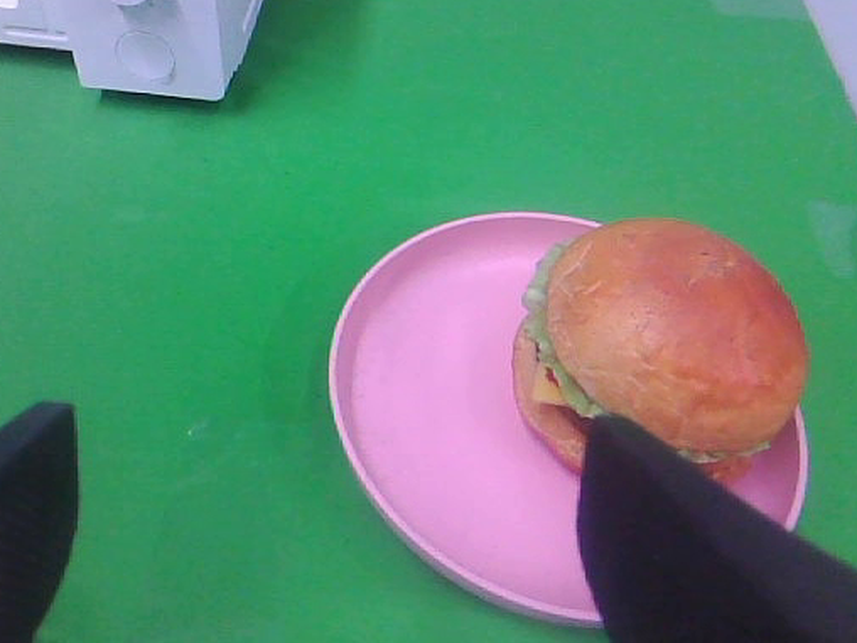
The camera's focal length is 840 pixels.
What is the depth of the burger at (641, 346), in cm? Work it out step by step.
Actual span: about 11.2 cm
Endpoints: (516, 338), (807, 358)
Apparent span = sqrt((807 - 516)^2 + (358 - 338)^2) = 292 px
Distance = focal length * actual span / apparent span = 840 * 11.2 / 292 = 32.2 cm
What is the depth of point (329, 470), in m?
0.38
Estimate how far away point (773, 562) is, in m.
0.08
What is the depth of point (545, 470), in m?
0.38
